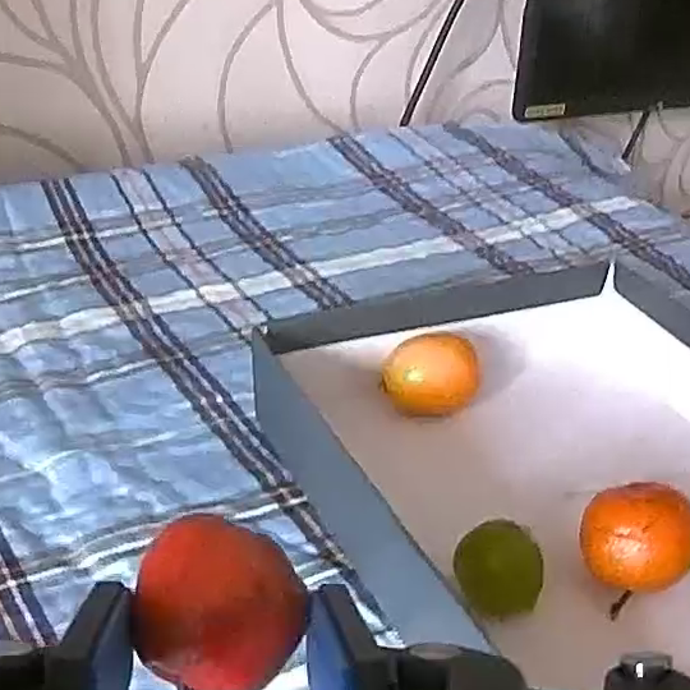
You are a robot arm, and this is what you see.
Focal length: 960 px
Quick check: the red apple at column 220, row 606 wider than 1 centimetre? Answer: yep
Grasp planning: width of the orange at column 432, row 369 (centimetres)? Tell me briefly. Answer: The orange at column 432, row 369: about 3.8 centimetres.
Distance of the orange at column 432, row 369 from the lens (centimetres)? Tell me briefly. Answer: Looks like 35.2 centimetres.
What's the depth to the red apple at column 220, row 606 (centimetres)? Tell me briefly. Answer: Its depth is about 14.2 centimetres.
From the orange at column 432, row 369, how far is the red apple at column 220, row 606 (centimetres)? Tell me briefly. Answer: My estimate is 22.8 centimetres.
